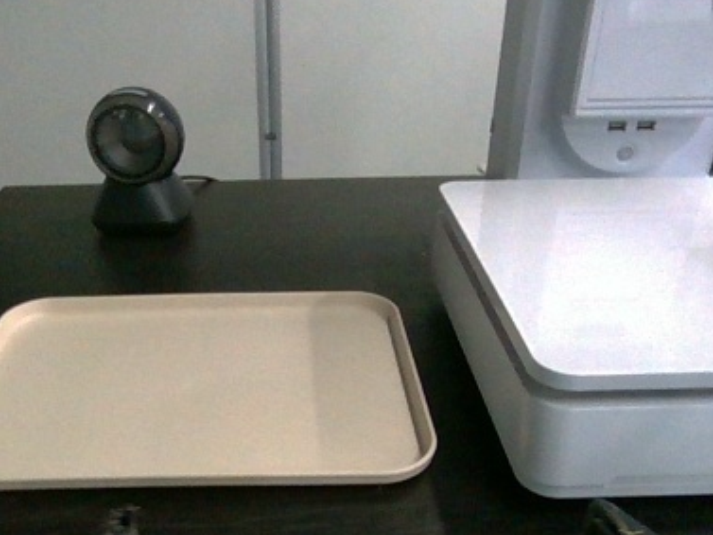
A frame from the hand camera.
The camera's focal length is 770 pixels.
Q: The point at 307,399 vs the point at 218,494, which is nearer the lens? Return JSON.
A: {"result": "point at 218,494"}
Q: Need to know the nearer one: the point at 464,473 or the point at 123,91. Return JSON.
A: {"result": "point at 464,473"}
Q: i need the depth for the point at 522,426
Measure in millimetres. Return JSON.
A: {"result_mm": 386}
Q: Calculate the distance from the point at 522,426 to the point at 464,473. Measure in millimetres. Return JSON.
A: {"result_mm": 58}
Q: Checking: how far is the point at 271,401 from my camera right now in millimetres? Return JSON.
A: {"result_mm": 481}
